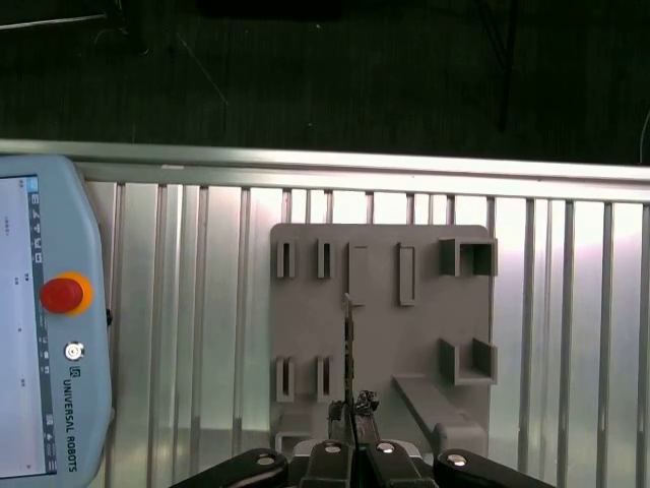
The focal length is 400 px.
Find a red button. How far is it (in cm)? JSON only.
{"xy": [62, 294], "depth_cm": 32.2}
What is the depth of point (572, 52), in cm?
117.7
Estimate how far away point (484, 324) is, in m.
0.38
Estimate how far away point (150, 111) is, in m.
1.14
